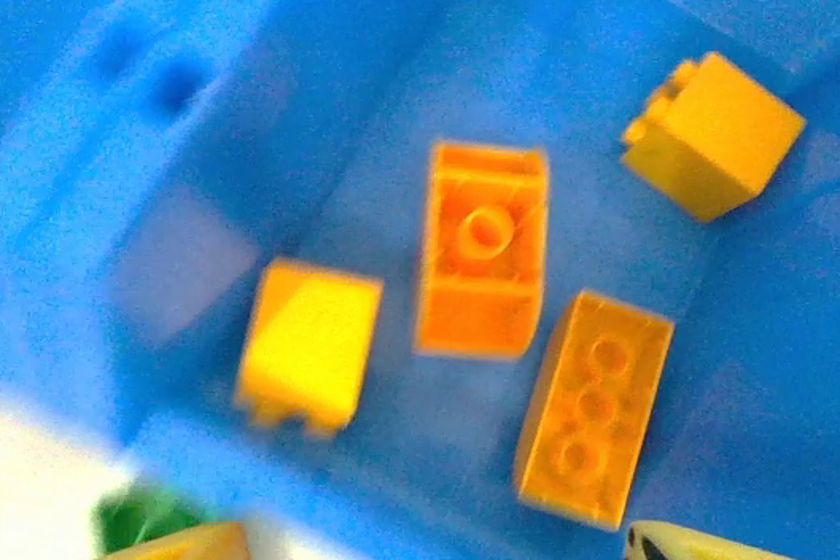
Given the orange brick at pixel (486, 231) and the yellow lego at pixel (711, 136), which one is closer to the end-effector's fingertips?

The orange brick.

Hey, are your fingertips off to the right of the yellow brick at pixel (315, 314)? Return a boolean.

True

Moving 40 mm along the pointing direction, do the gripper's fingertips undershoot the yellow brick at pixel (315, 314)? Return a boolean.

True

Should the yellow lego at pixel (711, 136) go down or up in the frame in order to reach the yellow brick at pixel (315, 314)?

Down.

